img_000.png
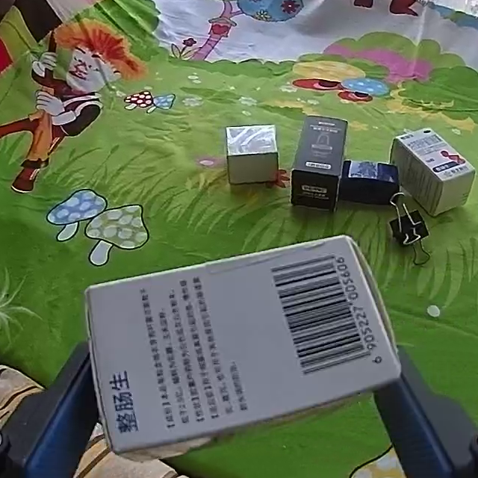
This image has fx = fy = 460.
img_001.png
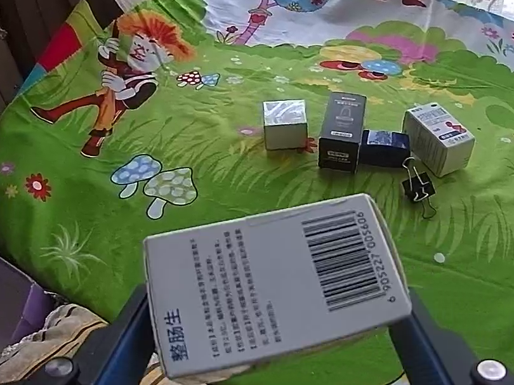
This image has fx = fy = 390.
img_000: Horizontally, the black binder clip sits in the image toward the right.
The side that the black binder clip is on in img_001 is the right.
